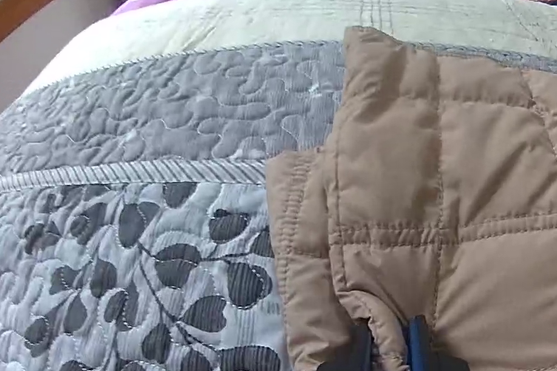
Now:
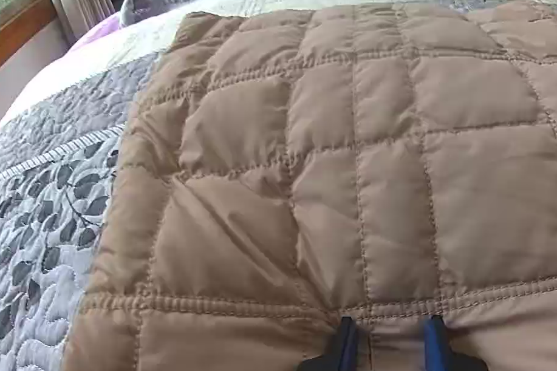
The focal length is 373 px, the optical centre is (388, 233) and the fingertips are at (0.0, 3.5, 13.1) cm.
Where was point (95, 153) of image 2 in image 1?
[184, 203]
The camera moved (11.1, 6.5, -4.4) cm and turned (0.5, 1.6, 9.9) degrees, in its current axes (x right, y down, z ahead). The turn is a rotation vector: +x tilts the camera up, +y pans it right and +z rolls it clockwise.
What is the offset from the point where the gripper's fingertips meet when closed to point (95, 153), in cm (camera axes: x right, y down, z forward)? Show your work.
Match in image 1: (184, 203)
Lens distortion: too large to triangulate
Depth by eye ≈ 21.2 cm
Right of the camera ≈ -22.1 cm
Down from the camera ≈ -6.0 cm
Offset = (right, down, depth) - fingertips = (-22.1, -6.0, 21.2) - (0.0, 3.5, 13.1) = (-22.1, -9.5, 8.1) cm
Between the fingers? no
